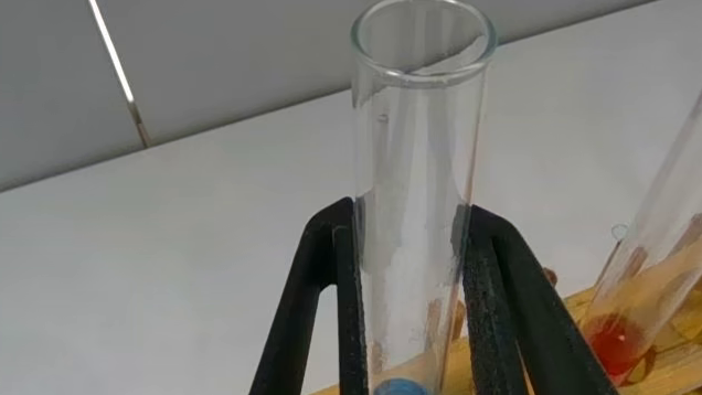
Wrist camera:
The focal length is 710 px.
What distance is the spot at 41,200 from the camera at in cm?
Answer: 33.8 centimetres.
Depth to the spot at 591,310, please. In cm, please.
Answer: 18.9 centimetres.
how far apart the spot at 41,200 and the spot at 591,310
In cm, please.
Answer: 26.0 centimetres.
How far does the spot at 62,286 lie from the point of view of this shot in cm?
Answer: 30.8 centimetres.
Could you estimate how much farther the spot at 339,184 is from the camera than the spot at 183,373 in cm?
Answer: 5.7 centimetres.
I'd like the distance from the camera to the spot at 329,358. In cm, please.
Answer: 28.6 centimetres.
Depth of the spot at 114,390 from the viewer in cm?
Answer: 27.7 centimetres.
